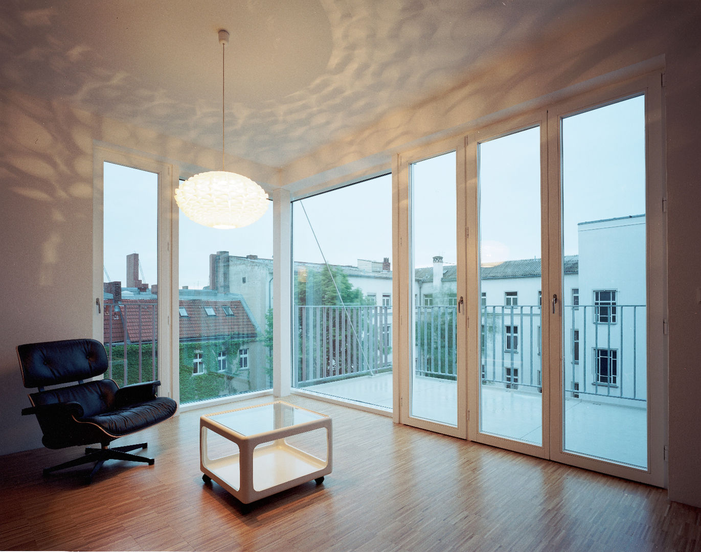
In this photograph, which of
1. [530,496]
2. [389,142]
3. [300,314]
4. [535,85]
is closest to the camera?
[530,496]

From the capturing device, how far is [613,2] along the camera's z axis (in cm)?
243

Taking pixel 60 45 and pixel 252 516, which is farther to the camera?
pixel 60 45

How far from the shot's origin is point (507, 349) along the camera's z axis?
3.23m

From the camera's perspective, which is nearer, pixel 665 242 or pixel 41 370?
pixel 665 242

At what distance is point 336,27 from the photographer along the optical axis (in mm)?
2576

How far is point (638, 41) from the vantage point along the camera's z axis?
2.47 meters

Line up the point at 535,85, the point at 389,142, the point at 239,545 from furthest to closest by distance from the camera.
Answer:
the point at 389,142, the point at 535,85, the point at 239,545

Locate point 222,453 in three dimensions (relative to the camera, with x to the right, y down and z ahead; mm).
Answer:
(-926, 1282, 3049)

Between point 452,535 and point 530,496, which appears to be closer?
point 452,535

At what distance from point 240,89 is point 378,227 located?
6.58ft

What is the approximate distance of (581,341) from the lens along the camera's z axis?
2842 millimetres

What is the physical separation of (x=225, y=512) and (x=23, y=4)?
9.87ft

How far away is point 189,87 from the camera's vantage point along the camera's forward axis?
3.28 metres

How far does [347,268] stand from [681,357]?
10.7ft

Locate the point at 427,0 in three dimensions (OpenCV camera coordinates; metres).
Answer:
(0.43, -1.54, 2.37)

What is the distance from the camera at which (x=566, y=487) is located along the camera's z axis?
8.21 feet

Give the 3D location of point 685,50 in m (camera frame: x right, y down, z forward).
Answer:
(1.84, -1.24, 2.32)

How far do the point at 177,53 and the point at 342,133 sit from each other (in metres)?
1.77

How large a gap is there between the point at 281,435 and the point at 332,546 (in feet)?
2.19

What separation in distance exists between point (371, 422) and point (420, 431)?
0.49 m

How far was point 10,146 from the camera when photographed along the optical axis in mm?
3266

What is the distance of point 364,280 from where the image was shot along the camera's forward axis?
487 cm
